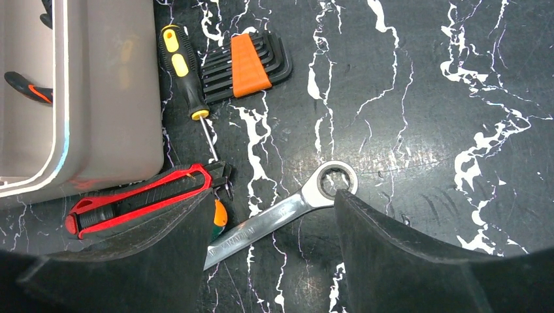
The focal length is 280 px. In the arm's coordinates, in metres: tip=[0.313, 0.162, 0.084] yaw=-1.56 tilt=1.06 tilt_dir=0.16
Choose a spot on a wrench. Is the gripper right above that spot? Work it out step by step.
Wrench: at (310, 199)
Spot straight below the gripper: (296, 199)
Error right in the image ≈ 0.011 m
Error up in the image ≈ 0.000 m
Image right, in the arm's axes = (cos(yaw), sin(yaw)) = (cos(-1.56), sin(-1.56)) = (0.011, -1.000)
Image up, in the arm's axes = (-sin(yaw), cos(yaw)) = (1.000, 0.011)
Move = error right × image right + error up × image up = 0.011 × (0.011, -1.000) + 0.000 × (1.000, 0.011) = (0.000, -0.011) m
Goal = tip + move = (0.313, 0.162) + (0.000, -0.011) = (0.313, 0.151) m
Length of the move = √(0.000² + (-0.011)²) = 0.011 m
Lined up (within 0.02 m)? 0.011 < 0.02, so yes
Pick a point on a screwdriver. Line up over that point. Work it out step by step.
Screwdriver: at (176, 49)
Spot straight below the gripper: (296, 199)
Error right in the image ≈ -0.094 m
Error up in the image ≈ 0.123 m
Image right, in the arm's axes = (cos(yaw), sin(yaw)) = (cos(-1.56), sin(-1.56)) = (0.011, -1.000)
Image up, in the arm's axes = (-sin(yaw), cos(yaw)) = (1.000, 0.011)
Move = error right × image right + error up × image up = -0.094 × (0.011, -1.000) + 0.123 × (1.000, 0.011) = (0.122, 0.095) m
Goal = tip + move = (0.313, 0.162) + (0.122, 0.095) = (0.435, 0.257) m
Length of the move = √(0.122² + 0.095²) = 0.155 m
Lined up already (within 0.02 m)? 0.155 ≥ 0.02, so no
